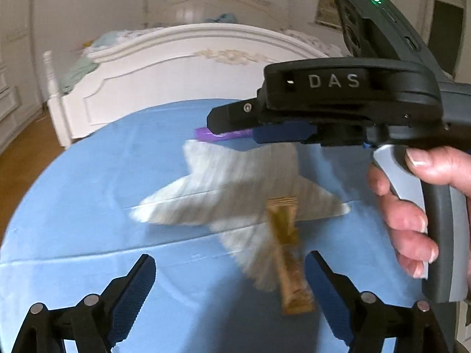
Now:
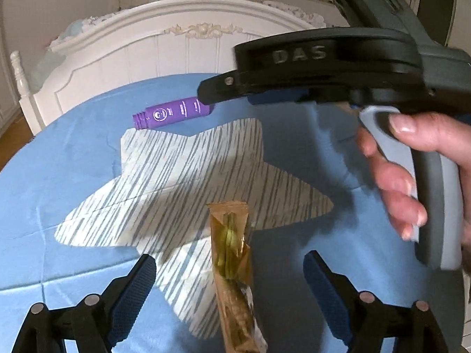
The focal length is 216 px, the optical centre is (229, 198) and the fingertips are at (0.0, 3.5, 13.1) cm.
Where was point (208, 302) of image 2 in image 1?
[268, 266]
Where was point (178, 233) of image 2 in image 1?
[243, 218]
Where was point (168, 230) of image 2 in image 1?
[234, 216]
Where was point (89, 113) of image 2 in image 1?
[148, 121]
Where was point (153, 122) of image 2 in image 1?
[212, 137]
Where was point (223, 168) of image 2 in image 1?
[272, 176]
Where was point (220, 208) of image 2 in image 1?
[275, 202]
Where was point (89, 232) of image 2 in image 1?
[169, 214]
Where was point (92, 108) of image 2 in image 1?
[150, 118]
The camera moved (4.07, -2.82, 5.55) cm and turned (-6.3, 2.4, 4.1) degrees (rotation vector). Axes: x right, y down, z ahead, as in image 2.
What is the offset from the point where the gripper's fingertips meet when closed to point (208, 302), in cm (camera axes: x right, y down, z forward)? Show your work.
In image 1: (268, 266)
Lens distortion: too large to triangulate
Estimated depth ≈ 11.6 cm
Right of the camera ≈ -1.2 cm
Down from the camera ≈ 6.1 cm
Offset = (right, down, depth) - fingertips = (-1.2, 6.1, 11.6) - (0.0, 3.5, 13.1) = (-1.2, 2.6, -1.5) cm
If I closed now, would that point be between the fingertips? no
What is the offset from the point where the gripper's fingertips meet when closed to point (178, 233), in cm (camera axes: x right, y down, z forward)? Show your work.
In image 1: (243, 218)
Lens distortion: small
Corrected for the turn = (243, 218) rotated by (6.3, -2.4, -4.1) degrees = (234, 193)
Disparity in x = 234 - 178 = 56 px
Pixels from centre = 234 - 229 = 5 px
Depth = (focal length * move right - pixels from centre * move ahead) / disparity = (216 * 4.07 - 5 * 5.55) / 56 = (879.12 - 27.75) / 56 = 851.37 / 56 = 15.2 cm
Right of the camera = (x - centre x) * depth / focal length = (178 - 229) * 15.2 / 216 = -3.6 cm
Down from the camera = (y - centre y) * depth / focal length = (233 - 198) * 15.2 / 216 = 2.5 cm
Offset = (right, down, depth) - fingertips = (-3.6, 2.5, 15.2) - (0.0, 3.5, 13.1) = (-3.6, -1.0, 2.1) cm
If I closed now, would that point be between the fingertips? no
